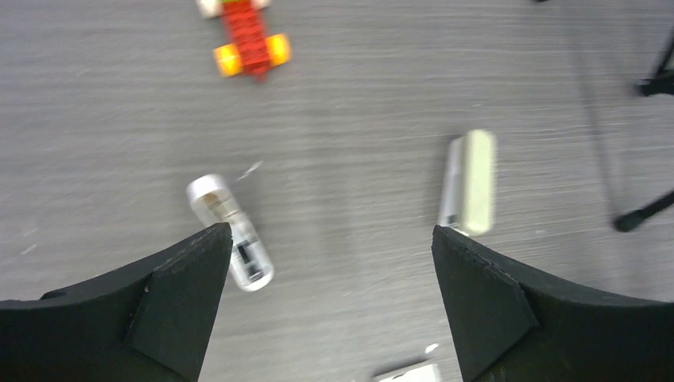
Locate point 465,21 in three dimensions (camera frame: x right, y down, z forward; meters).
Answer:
(0.150, -0.198, 0.397)

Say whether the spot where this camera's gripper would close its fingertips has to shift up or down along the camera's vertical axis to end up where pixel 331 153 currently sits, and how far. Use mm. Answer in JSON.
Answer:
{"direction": "up", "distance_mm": 56}

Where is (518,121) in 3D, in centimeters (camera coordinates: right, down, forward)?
(20.6, -8.0, 38.7)

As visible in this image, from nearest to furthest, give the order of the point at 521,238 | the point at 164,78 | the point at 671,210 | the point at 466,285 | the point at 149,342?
the point at 149,342 → the point at 466,285 → the point at 164,78 → the point at 521,238 → the point at 671,210

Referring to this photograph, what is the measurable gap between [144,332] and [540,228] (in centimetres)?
39.1

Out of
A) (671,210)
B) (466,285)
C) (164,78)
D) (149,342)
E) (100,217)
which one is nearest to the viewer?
(149,342)

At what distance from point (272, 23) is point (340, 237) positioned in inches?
9.07

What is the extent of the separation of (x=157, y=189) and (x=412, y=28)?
0.315m

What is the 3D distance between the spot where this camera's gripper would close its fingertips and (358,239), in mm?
186

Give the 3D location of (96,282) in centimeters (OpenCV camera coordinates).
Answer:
(-6.0, 2.3, 8.5)

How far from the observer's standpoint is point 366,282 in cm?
32.6

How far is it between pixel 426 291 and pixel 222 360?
7.71 inches

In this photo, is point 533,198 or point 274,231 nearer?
point 274,231

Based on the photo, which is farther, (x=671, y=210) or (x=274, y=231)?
(x=671, y=210)

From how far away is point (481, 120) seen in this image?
0.378 m

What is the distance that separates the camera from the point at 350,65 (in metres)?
0.361

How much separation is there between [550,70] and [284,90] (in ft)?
1.039

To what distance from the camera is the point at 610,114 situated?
16.18 inches

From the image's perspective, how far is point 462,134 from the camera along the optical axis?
0.371m

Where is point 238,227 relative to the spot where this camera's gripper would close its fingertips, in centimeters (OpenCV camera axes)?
(-8.1, 1.2, 14.3)

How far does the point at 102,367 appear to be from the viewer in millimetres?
69

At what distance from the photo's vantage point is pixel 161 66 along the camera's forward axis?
32.6 centimetres

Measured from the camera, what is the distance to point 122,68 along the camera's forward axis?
0.319 m

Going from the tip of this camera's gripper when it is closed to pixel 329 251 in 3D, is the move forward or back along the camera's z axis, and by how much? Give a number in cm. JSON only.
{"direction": "forward", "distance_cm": 17.6}

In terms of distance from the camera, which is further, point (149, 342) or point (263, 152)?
point (263, 152)

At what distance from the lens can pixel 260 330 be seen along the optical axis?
302mm

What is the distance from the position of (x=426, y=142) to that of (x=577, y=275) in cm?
21.9
